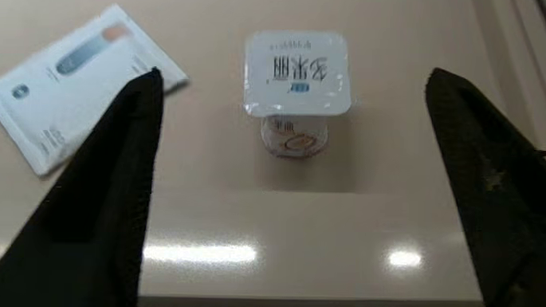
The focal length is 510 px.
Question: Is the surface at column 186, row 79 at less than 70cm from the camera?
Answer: Yes

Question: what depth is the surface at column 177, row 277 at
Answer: 31.2cm

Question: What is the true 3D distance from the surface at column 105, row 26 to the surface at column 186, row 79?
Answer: 8.5cm

